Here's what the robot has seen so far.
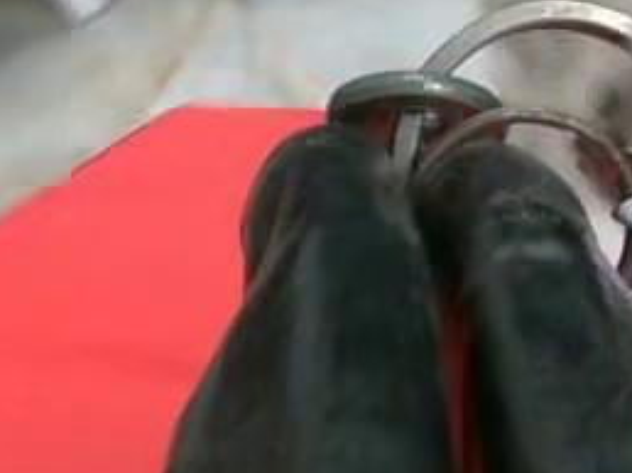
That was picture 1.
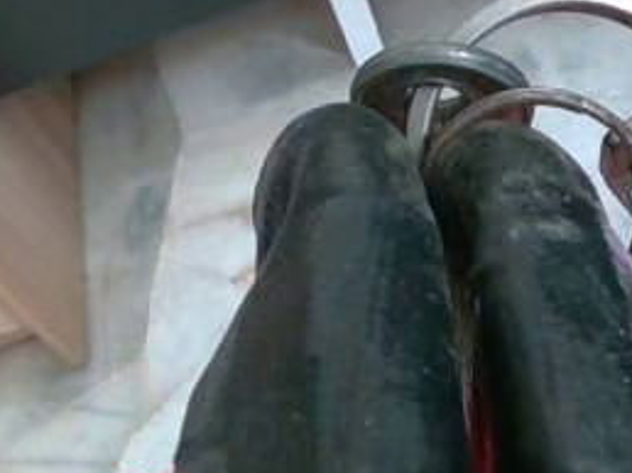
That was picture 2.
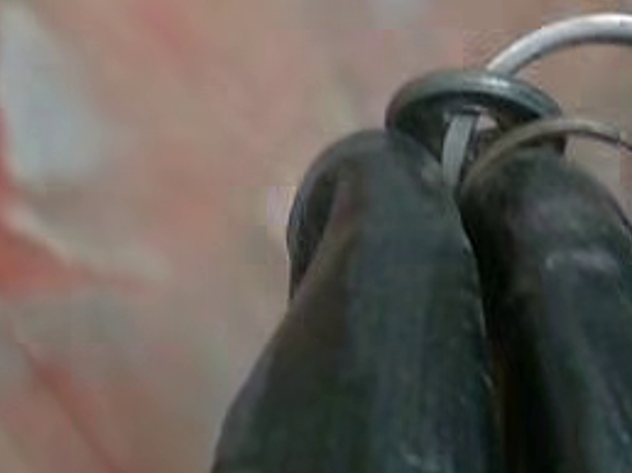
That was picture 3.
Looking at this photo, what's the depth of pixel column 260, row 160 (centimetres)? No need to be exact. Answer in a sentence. The z-distance from the camera to pixel column 260, row 160 is 19 centimeters.
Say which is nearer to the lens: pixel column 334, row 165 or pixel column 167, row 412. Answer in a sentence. Pixel column 334, row 165 and pixel column 167, row 412 differ in depth, and the closer of them is pixel column 334, row 165.
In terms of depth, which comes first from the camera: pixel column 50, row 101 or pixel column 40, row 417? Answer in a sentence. Depth-wise, of pixel column 50, row 101 and pixel column 40, row 417, the nearer is pixel column 50, row 101.
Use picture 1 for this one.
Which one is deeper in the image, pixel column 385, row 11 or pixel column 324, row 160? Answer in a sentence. Of the two, pixel column 324, row 160 and pixel column 385, row 11, the farther is pixel column 385, row 11.
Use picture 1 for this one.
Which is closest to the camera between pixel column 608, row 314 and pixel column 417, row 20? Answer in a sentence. Of pixel column 608, row 314 and pixel column 417, row 20, the camera is closer to pixel column 608, row 314.
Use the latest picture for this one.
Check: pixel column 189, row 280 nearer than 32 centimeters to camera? Yes.
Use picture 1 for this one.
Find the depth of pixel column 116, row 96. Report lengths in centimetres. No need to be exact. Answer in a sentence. Along the camera's viewing axis, pixel column 116, row 96 is 98 centimeters out.
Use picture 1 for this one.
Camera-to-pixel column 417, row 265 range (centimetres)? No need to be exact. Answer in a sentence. The z-distance from the camera to pixel column 417, row 265 is 7 centimeters.
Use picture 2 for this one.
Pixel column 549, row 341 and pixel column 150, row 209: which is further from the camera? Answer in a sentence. Of the two, pixel column 549, row 341 and pixel column 150, row 209, the farther is pixel column 150, row 209.
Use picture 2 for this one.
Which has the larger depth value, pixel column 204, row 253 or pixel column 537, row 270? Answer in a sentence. Seen from the camera, of pixel column 204, row 253 and pixel column 537, row 270 the further one is pixel column 204, row 253.
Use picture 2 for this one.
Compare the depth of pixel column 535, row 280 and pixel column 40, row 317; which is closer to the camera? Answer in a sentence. The nearer to the camera, of pixel column 535, row 280 and pixel column 40, row 317, is pixel column 535, row 280.
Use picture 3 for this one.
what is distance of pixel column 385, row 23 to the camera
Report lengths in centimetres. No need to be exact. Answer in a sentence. The camera sees pixel column 385, row 23 at a depth of 18 centimeters.
